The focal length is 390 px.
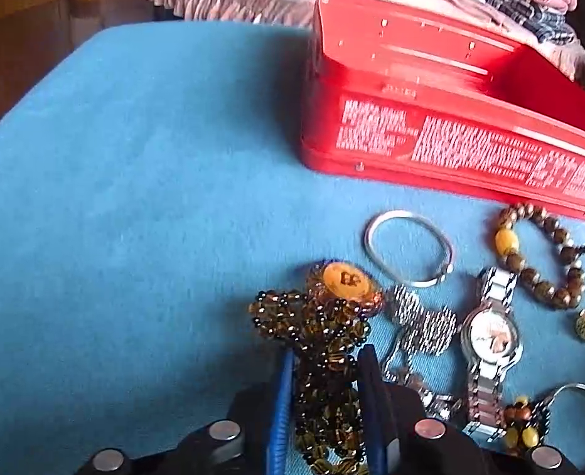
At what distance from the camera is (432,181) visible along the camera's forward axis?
0.21 meters

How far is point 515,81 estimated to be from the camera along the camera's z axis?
1.162ft

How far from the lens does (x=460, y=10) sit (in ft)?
3.61

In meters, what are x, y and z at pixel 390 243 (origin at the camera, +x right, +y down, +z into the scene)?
(0.048, 0.003, 0.185)

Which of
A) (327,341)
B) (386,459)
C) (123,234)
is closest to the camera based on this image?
(386,459)

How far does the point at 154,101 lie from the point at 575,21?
255.0cm

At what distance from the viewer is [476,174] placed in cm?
20.8

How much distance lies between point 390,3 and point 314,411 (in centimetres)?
37.0

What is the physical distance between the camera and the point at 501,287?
16.0 centimetres

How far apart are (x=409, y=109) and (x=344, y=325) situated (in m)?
0.12

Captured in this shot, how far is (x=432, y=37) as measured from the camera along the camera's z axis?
13.59 inches

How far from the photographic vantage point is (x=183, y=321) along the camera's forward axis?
14.4 centimetres

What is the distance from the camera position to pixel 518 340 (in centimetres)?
14.2

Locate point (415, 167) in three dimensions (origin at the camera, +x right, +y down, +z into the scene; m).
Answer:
(0.069, -0.040, 0.209)

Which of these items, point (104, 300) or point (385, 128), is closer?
point (104, 300)

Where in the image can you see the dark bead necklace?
(325, 369)

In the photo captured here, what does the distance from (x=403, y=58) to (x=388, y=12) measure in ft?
0.18

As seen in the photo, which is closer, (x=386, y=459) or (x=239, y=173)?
(x=386, y=459)
